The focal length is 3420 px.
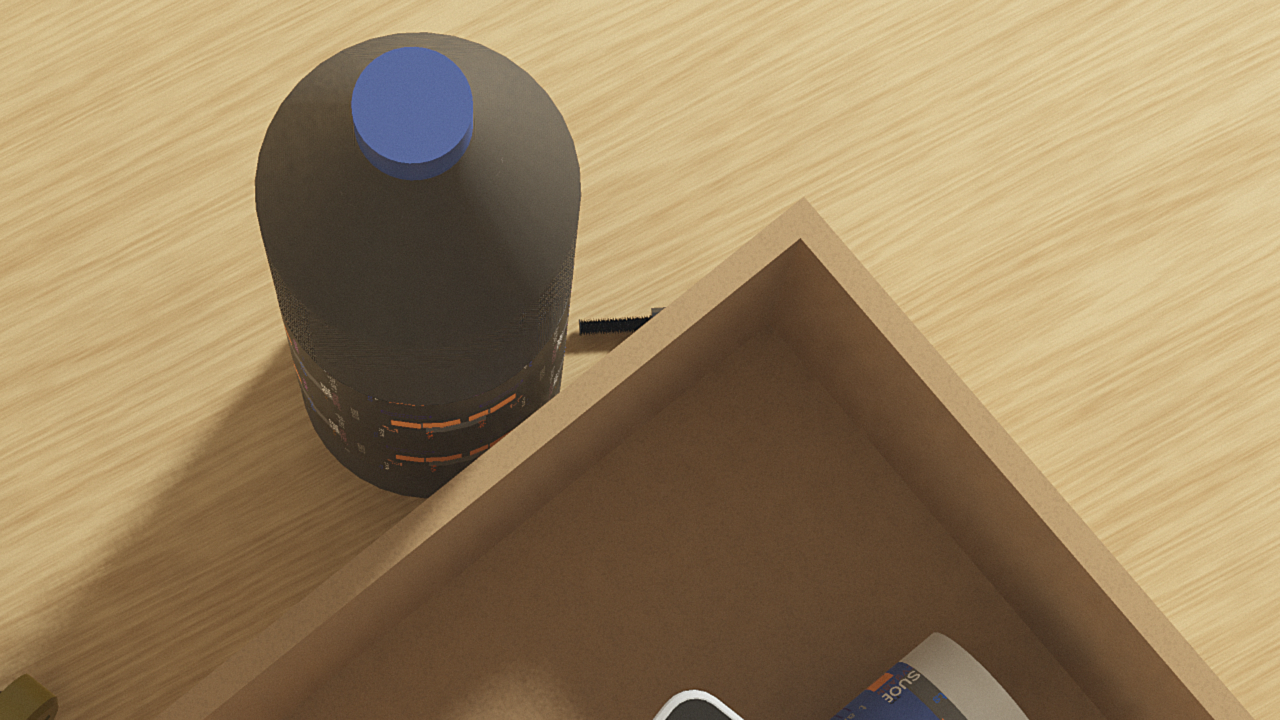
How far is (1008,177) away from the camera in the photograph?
117.2cm

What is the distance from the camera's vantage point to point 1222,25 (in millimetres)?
1187

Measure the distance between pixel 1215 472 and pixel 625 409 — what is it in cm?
21.2

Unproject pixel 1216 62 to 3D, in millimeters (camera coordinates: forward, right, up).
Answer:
(1184, 200, 103)

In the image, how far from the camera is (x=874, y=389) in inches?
42.99

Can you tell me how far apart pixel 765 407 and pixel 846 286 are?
0.12 meters

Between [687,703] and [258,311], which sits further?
[258,311]

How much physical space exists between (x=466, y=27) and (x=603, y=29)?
0.154 feet

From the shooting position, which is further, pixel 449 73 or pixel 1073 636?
pixel 1073 636

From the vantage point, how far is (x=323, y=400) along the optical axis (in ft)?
3.43

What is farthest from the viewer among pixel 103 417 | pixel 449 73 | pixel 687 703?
pixel 103 417

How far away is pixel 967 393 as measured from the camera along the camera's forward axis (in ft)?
3.39

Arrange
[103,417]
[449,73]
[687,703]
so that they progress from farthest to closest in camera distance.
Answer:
[103,417], [687,703], [449,73]

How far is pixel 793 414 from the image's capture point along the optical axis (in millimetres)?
1148

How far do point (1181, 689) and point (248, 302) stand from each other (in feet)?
1.12

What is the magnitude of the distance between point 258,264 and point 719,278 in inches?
7.60

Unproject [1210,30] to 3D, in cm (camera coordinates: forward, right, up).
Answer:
(118.7, 19.8, 11.4)

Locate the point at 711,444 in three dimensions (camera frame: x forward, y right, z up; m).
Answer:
(1.145, 0.024, -0.028)

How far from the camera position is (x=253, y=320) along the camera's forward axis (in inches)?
45.27

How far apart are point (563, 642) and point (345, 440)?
10.5 centimetres

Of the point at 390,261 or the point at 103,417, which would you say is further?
the point at 103,417

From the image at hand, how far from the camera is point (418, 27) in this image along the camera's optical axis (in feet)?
3.85

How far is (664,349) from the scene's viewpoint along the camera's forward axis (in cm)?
103.4
